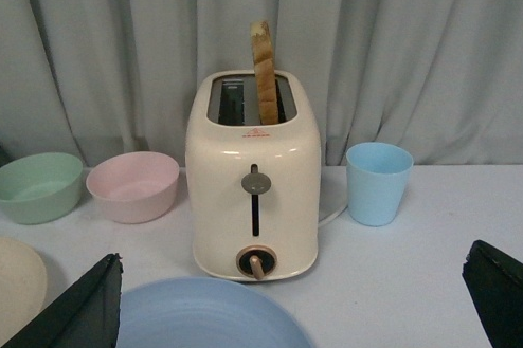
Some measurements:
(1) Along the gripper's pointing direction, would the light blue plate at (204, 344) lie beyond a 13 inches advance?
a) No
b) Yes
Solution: a
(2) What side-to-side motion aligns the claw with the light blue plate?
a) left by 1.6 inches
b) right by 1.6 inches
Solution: a
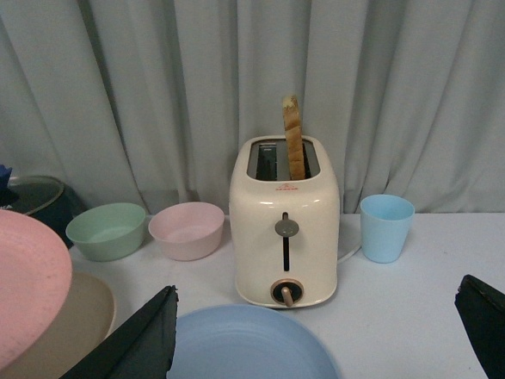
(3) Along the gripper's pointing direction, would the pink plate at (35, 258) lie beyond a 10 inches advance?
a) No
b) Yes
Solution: a
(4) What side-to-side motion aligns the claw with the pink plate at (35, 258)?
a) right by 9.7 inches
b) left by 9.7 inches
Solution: b
